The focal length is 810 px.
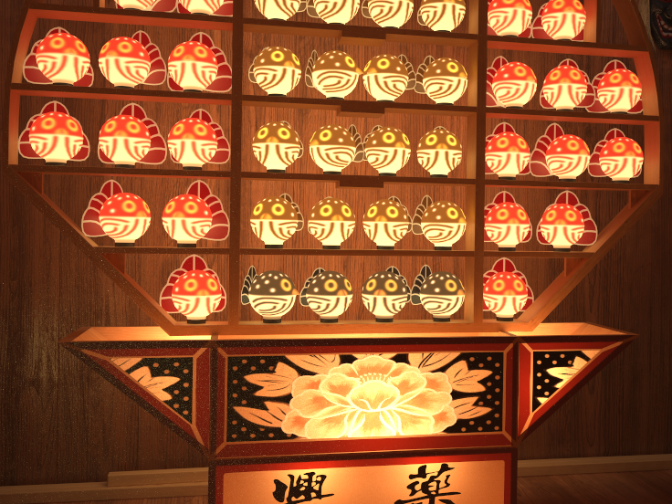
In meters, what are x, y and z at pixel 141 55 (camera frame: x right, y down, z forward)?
(-0.54, -0.55, 2.31)

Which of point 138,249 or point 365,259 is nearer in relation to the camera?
point 138,249

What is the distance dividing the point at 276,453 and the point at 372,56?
1.52 meters

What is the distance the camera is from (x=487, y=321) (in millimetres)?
2470

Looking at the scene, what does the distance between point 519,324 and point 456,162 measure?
535mm

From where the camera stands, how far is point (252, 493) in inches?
88.3

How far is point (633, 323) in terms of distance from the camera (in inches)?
125

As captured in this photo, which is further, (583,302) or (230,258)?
(583,302)

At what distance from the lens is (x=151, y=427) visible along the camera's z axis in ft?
9.66

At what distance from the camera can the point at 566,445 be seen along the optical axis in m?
3.15

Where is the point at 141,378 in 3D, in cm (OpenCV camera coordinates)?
(-51, 33, 220)

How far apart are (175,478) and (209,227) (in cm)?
100

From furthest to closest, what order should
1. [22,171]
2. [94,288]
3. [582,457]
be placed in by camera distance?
1. [582,457]
2. [94,288]
3. [22,171]

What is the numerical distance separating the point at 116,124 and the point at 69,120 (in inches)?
5.0

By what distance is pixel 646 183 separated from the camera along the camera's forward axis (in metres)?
2.58

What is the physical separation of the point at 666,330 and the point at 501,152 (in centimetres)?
129

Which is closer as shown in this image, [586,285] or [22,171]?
[22,171]

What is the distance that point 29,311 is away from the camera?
288 centimetres

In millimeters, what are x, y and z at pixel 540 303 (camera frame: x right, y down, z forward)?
(646, 163, 2503)

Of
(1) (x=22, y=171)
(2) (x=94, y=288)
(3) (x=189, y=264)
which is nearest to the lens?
(1) (x=22, y=171)

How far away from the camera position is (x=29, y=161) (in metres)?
2.87

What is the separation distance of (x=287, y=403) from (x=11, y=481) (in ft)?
4.02

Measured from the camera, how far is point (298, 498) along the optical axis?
226 cm
